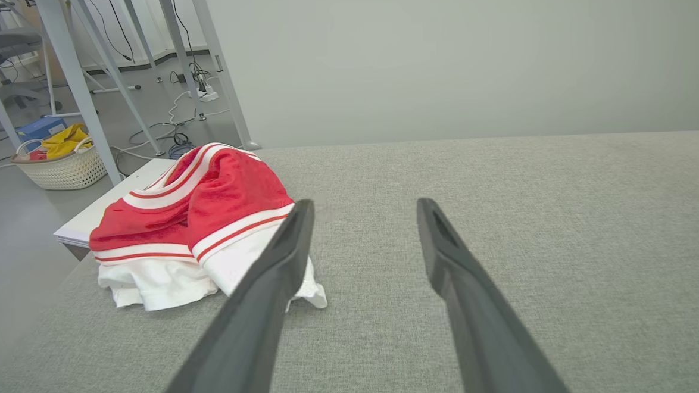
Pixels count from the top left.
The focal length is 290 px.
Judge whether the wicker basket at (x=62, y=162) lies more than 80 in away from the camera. nope
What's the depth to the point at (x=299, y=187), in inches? It's 14.6 in away.
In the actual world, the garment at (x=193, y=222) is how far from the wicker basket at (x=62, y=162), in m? My estimate is 1.214 m.
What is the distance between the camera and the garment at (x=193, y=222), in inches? Close to 10.0 in.
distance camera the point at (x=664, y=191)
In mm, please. 301 mm from the camera.
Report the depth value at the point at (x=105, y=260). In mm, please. Depth: 294 mm.
